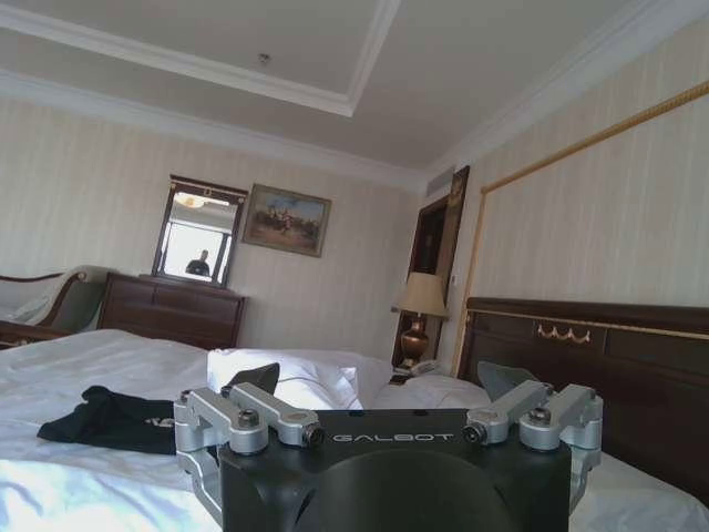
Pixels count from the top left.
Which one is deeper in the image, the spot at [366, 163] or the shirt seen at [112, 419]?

The spot at [366, 163] is farther.

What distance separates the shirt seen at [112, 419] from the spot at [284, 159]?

Close to 3.63 metres.

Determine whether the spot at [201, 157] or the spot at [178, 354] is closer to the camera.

Closer: the spot at [178, 354]

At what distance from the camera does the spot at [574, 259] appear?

Roughly 1.96 metres.

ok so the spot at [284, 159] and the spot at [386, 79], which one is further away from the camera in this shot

The spot at [284, 159] is further.

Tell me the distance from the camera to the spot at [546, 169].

Roughly 2.35 metres from the viewpoint.

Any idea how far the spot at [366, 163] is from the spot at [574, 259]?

Somewhere around 2.86 metres.

